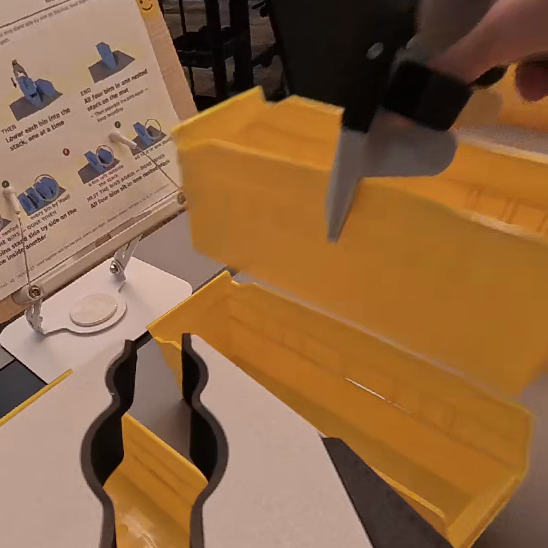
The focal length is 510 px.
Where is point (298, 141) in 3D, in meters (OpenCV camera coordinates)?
(0.012, -0.097, 0.450)

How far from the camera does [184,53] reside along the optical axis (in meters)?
2.580

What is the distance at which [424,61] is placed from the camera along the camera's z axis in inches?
11.87

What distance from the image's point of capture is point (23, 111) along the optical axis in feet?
1.497

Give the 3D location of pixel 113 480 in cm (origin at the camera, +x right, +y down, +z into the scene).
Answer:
(-14.9, 19.2, 42.7)

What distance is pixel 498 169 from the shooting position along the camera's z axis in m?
0.619

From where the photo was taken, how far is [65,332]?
0.601 metres

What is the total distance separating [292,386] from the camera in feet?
1.669

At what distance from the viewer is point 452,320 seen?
0.333m

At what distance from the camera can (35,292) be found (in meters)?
0.447

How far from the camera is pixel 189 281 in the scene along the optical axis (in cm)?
67.8
